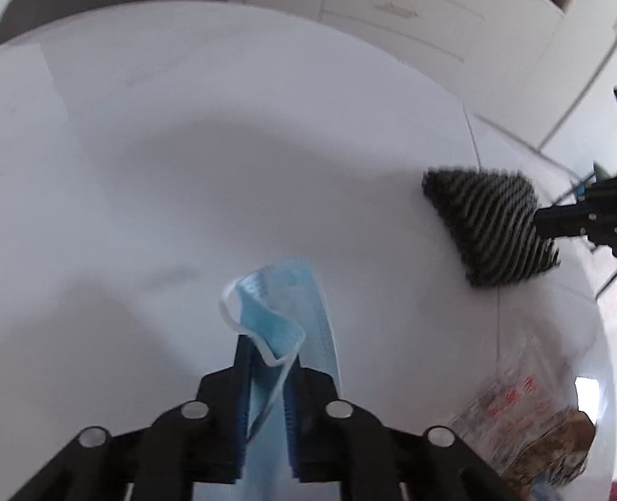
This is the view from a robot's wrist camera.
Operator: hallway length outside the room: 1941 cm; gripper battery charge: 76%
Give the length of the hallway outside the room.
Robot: The hallway outside the room is 1941 cm long.
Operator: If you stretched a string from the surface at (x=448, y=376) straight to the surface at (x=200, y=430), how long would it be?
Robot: 174 mm
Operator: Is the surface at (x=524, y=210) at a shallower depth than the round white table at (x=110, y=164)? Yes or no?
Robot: No
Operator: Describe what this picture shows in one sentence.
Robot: A black gripper holds a light blue face mask over a round white table, with a dark striped fabric item and a crumpled clear plastic wrapper on the right and part of another black device at the right edge.
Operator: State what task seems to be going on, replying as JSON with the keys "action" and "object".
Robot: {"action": "picking up or moving", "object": "light blue face mask"}
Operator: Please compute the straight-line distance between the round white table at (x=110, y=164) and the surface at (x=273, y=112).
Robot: 143 mm
